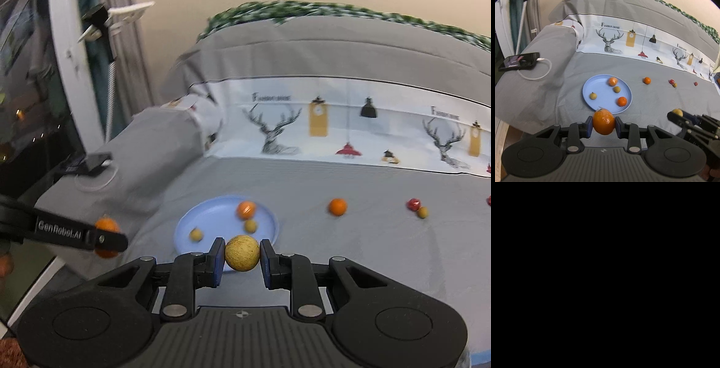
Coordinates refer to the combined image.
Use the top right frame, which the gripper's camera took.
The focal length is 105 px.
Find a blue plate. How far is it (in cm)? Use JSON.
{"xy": [593, 82], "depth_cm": 44.9}
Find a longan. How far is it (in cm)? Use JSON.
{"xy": [674, 85], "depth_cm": 52.9}
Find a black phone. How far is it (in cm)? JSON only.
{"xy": [519, 61], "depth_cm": 23.9}
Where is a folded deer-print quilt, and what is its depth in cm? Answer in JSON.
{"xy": [635, 42], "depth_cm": 66.3}
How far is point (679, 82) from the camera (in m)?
0.58
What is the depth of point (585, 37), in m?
0.63
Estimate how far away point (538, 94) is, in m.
0.24
